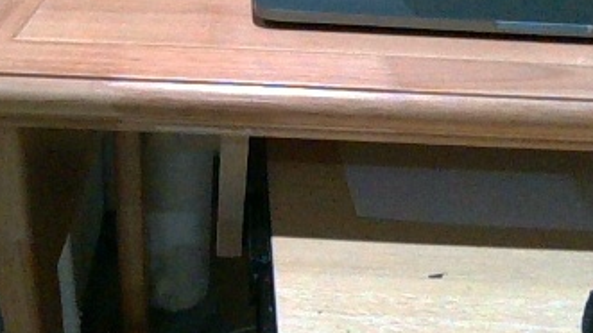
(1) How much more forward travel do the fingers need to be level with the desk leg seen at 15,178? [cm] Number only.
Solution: 22.7
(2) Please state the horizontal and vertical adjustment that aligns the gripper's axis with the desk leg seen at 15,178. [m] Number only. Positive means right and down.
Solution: [-0.116, 0.115]
